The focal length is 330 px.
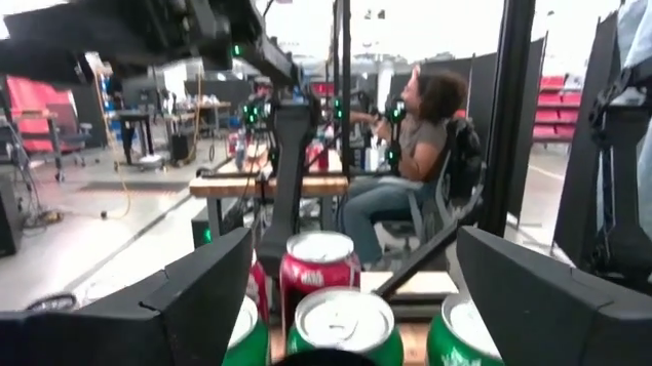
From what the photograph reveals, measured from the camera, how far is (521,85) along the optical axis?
496mm

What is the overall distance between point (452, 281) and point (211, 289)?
28.11 inches

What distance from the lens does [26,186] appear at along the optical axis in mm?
3879

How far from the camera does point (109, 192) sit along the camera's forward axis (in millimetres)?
4244

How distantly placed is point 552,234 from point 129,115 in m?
5.815

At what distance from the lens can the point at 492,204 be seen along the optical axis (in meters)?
0.547

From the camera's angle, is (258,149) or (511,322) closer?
(511,322)

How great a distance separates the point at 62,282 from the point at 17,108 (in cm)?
385.5

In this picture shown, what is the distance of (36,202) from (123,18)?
4577mm

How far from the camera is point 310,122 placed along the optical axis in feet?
1.971

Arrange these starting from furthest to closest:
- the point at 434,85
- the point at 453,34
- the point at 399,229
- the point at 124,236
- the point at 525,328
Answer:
the point at 453,34 → the point at 124,236 → the point at 399,229 → the point at 434,85 → the point at 525,328

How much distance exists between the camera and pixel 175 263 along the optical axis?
0.254 feet

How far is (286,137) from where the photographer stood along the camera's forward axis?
0.608 metres

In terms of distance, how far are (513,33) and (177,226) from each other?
330.9 centimetres

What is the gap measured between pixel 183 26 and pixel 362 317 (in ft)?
0.739

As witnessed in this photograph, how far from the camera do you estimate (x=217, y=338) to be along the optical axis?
0.081 meters

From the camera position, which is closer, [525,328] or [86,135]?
[525,328]

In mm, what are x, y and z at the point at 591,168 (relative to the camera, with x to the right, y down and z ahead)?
(1796, -97, 2214)

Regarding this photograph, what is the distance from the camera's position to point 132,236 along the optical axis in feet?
9.876

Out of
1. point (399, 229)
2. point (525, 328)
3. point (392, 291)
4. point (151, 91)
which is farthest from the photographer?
point (151, 91)

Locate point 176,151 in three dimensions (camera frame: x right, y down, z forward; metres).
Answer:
(-2.451, -0.520, 5.441)

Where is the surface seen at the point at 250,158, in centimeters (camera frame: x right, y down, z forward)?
(-46.6, -15.1, 204.9)
